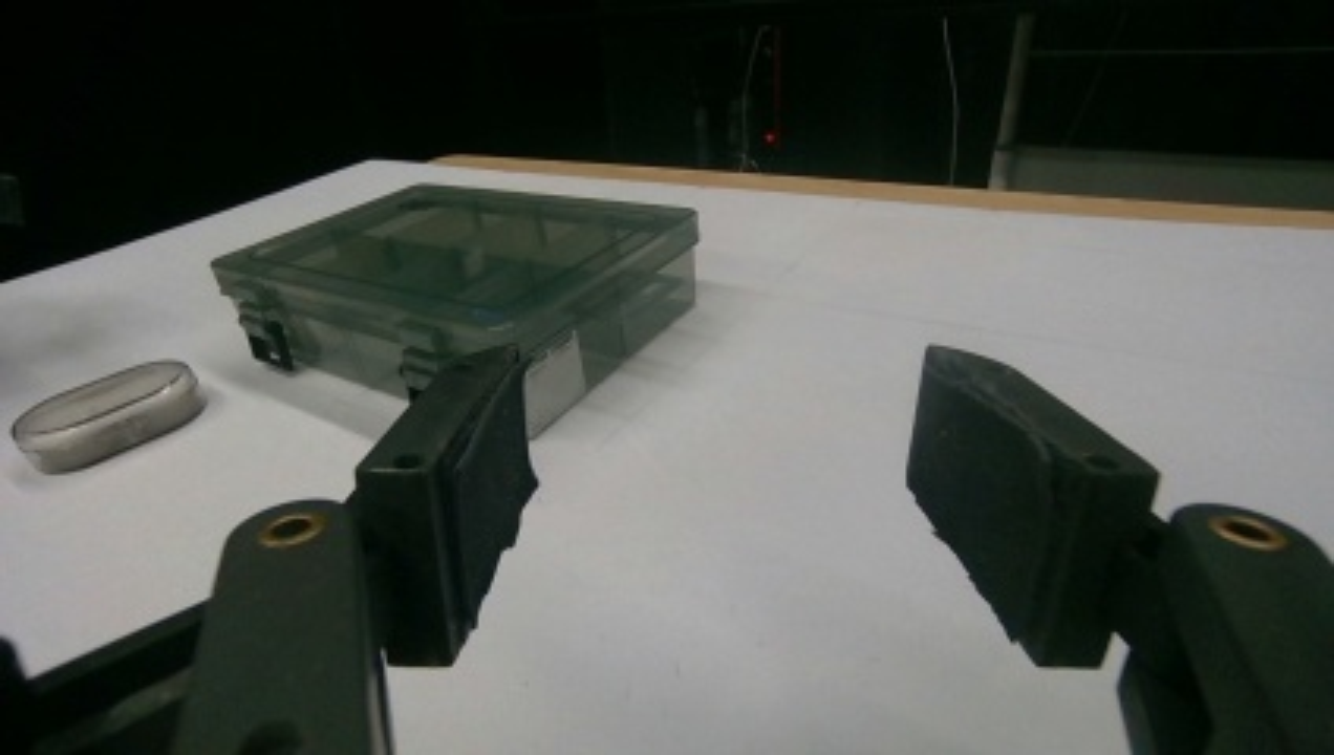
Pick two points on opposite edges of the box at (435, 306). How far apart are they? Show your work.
Physical size: about 20.6 cm
Edges: (223, 287), (661, 327)
Apparent size = sqrt((661 - 223)^2 + (327 - 287)^2) = 440 px
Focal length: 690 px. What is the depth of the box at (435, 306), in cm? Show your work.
Depth = focal length * physical size / apparent size = 690 * 20.6 / 440 = 32.3 cm
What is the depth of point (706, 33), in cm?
166.9
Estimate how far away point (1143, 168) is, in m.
1.38
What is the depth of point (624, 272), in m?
0.28
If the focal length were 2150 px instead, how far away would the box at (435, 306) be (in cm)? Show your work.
Depth = focal length * physical size / apparent size = 2150 * 20.6 / 440 = 100.7 cm
